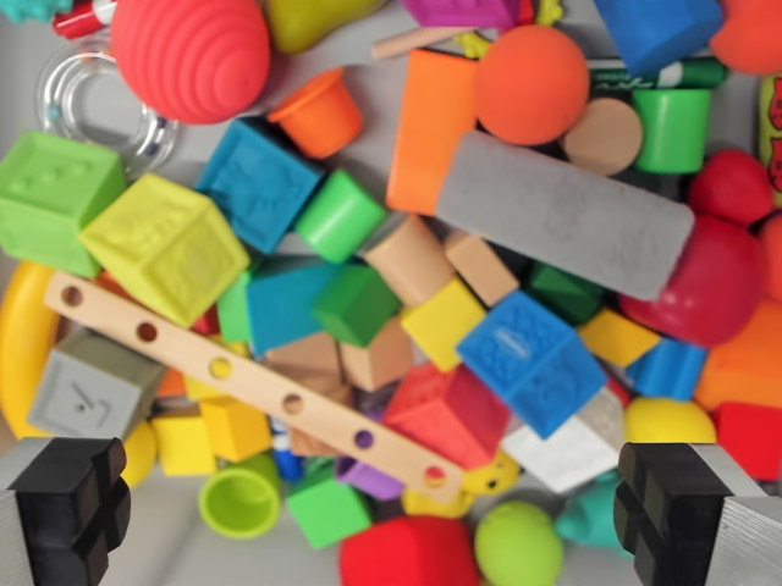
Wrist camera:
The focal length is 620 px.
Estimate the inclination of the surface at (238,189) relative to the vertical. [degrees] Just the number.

83

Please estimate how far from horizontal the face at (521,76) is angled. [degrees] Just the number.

14

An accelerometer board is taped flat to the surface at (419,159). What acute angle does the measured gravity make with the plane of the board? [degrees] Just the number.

87

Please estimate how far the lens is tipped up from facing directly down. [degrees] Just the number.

16

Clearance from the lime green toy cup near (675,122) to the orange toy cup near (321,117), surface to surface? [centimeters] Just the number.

15.3

